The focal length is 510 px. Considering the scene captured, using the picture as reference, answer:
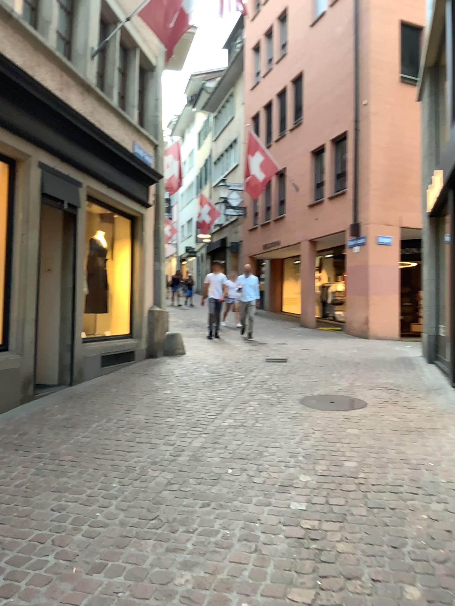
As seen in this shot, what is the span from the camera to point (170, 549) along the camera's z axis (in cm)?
246

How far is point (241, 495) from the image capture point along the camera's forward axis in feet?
10.1

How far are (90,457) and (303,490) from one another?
159 cm

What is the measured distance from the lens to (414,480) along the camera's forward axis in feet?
10.6

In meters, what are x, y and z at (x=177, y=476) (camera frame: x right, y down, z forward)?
(-0.33, 1.20, 3.39)

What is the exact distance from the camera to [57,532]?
262cm

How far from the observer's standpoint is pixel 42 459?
3.65 m

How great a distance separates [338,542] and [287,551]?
0.91ft

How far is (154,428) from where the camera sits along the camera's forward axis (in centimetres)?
447

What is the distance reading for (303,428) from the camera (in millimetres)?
4414

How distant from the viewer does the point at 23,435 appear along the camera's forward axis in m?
4.17

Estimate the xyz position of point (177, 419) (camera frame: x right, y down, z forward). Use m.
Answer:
(-0.46, 1.16, 4.77)

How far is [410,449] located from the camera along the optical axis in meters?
3.79

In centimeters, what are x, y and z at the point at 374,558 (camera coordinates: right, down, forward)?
(69, 122, 235)

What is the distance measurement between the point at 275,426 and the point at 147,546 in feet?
7.18
